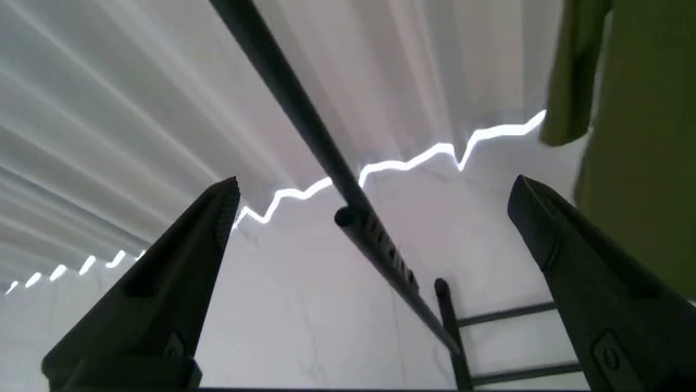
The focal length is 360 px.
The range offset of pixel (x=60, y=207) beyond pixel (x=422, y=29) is 328 mm.
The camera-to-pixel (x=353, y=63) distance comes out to 987 mm.
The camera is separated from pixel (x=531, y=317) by 915 mm.
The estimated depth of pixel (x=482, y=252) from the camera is 1051 mm.
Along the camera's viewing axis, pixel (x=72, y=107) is 958 mm out.
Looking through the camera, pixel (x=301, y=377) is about 1055 mm away.
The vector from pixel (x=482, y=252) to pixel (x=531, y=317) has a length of 217 mm.
